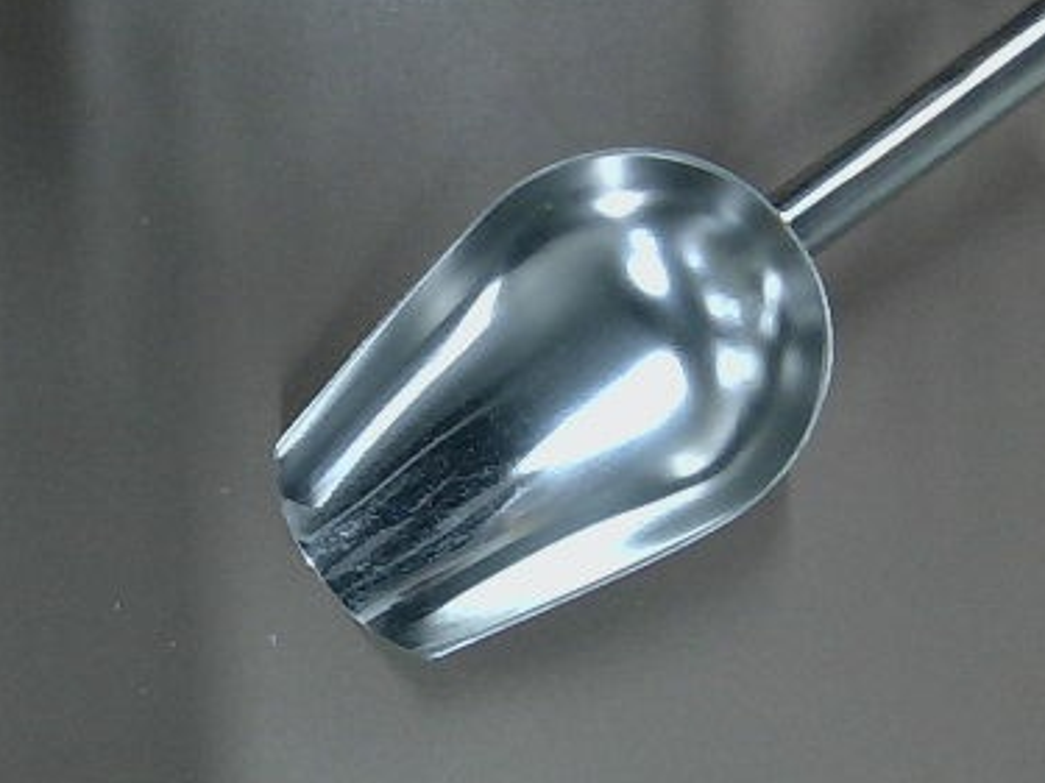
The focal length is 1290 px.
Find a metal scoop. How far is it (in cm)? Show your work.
Location: (558, 408)
Edges: (657, 150), (804, 444)
Apparent size = √((804 − 657)² + (444 − 150)²) = 329 px
Real size ≈ 8.0 cm
Distance from the camera = focal length × real size / apparent size = 1290 × 8.0 / 329 = 31.4 cm
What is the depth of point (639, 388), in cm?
33.0
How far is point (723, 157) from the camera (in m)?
0.350
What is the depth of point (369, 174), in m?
0.352
